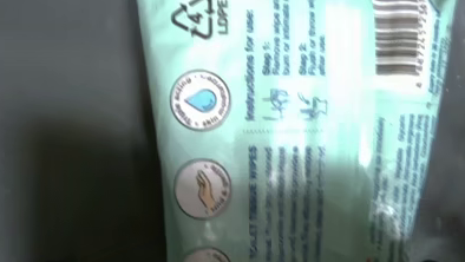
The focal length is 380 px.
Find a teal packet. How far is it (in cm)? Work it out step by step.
Pixel: (295, 21)
Edge pixels: (158, 146), (430, 146)
Apparent size = 430 - 158 = 272 px
True size ≈ 5.8 cm
Distance from the camera = focal length · true size / apparent size = 380 · 5.8 / 272 = 8.1 cm
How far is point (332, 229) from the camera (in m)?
0.08
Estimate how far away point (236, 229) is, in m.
0.08
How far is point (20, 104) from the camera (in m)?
0.09
